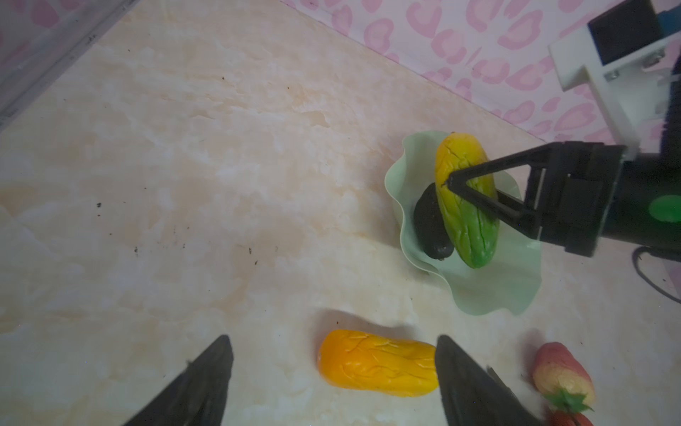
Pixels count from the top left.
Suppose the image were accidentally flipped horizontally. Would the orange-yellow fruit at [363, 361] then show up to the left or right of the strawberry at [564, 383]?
right
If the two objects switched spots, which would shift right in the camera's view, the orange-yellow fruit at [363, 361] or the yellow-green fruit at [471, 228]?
the orange-yellow fruit
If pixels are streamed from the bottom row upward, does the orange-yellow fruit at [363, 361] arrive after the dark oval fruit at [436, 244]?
no
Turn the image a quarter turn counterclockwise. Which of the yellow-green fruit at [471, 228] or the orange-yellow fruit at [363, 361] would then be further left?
the yellow-green fruit
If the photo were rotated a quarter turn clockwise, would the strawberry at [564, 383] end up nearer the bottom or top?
bottom
